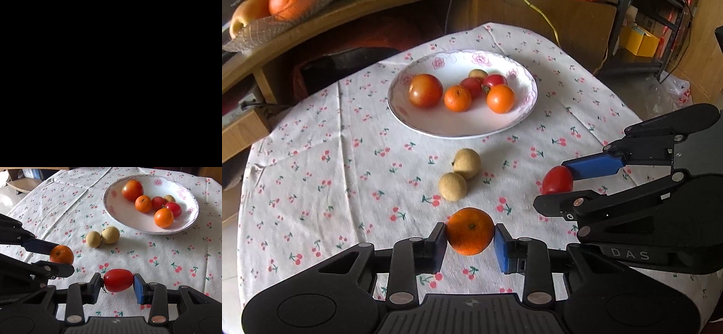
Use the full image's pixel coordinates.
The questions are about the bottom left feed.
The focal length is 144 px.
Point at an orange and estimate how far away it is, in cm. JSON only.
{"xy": [61, 254], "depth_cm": 16.8}
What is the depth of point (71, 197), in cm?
32.5
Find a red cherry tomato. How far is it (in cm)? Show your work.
Position in the image: (118, 280)
Opposite edges: (117, 268), (119, 291)
Apparent span = √((119 - 117)² + (291 - 268)²) = 23 px
Physical span ≈ 2.3 cm
Distance from the camera = focal length · physical span / apparent span = 144 · 2.3 / 23 = 14.4 cm
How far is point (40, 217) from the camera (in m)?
0.288
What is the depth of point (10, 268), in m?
0.095
